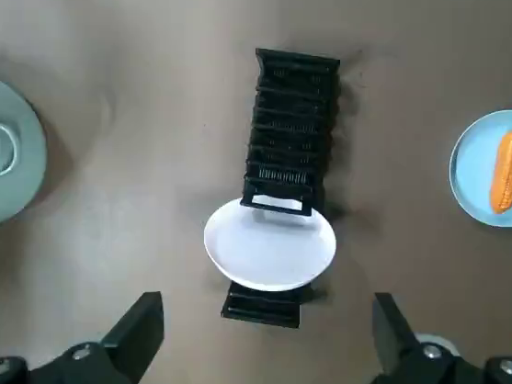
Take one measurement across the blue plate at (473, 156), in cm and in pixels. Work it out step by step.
True size ≈ 18.6 cm
Edge pixels: (509, 110), (509, 226)
Apparent size = 226 - 110 = 116 px
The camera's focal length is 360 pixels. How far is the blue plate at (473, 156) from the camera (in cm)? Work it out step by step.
Distance from the camera = focal length * true size / apparent size = 360 * 18.6 / 116 = 57.7 cm
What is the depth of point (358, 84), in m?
0.57
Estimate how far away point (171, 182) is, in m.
0.60
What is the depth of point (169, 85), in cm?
58.2
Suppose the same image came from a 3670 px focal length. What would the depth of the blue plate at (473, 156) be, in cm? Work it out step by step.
Distance from the camera = focal length * true size / apparent size = 3670 * 18.6 / 116 = 588.5 cm
